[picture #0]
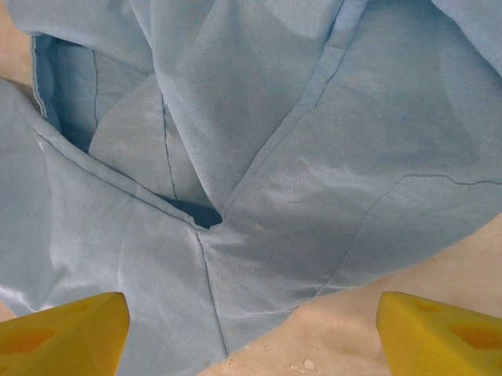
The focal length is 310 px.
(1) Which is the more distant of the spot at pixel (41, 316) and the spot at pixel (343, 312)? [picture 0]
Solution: the spot at pixel (343, 312)
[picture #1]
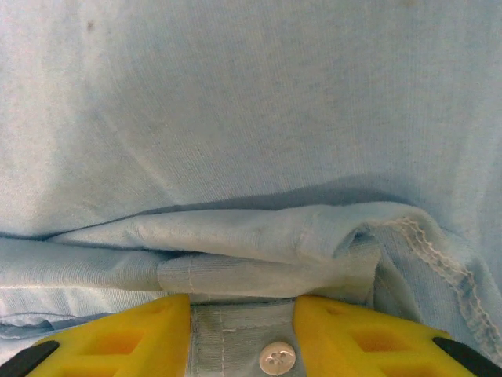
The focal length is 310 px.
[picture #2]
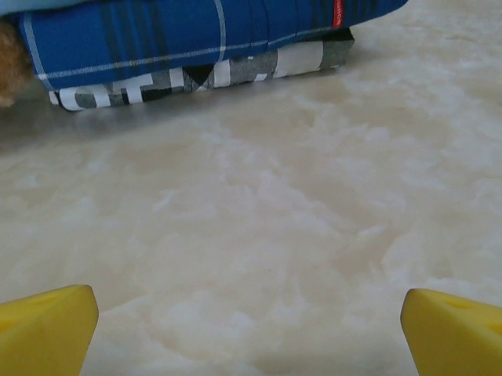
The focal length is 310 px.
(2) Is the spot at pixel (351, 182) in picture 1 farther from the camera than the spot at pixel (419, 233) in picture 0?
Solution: nope
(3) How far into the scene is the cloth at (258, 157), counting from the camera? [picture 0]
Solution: 18.0 centimeters
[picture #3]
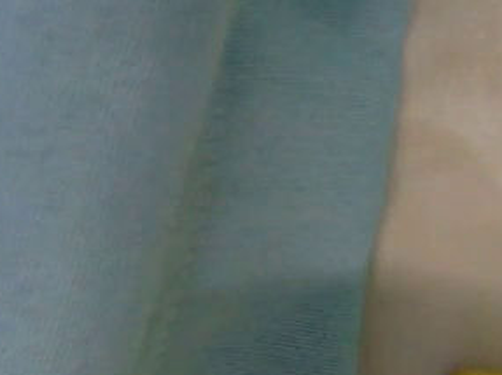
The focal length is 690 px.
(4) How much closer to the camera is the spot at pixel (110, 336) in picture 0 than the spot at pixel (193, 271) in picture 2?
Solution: 7.1 centimeters
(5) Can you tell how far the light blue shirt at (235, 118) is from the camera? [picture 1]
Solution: 8.1 centimeters
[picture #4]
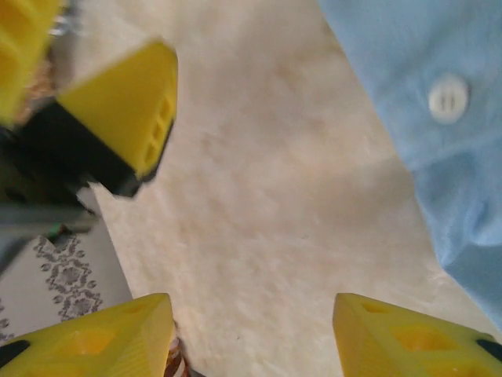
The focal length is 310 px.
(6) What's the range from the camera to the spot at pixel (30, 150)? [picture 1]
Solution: 9.4 centimeters
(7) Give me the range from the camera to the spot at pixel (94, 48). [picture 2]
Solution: 17.1 centimeters
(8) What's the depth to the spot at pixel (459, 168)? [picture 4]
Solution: 12.4 centimeters
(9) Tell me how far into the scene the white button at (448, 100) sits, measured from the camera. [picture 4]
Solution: 12.3 centimeters
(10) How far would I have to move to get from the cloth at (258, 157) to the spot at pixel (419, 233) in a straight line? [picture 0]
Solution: 9.7 centimeters
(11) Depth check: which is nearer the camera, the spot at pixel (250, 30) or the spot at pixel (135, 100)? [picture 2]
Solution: the spot at pixel (250, 30)
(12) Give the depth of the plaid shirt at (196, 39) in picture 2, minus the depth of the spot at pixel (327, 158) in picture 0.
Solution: 3.0 centimeters
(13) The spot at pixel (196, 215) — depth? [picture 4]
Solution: 29.4 centimeters
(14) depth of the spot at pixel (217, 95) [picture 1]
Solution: 7.9 centimeters
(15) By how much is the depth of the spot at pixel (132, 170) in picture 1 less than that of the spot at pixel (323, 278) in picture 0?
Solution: 8.1 centimeters
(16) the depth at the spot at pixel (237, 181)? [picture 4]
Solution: 23.5 centimeters
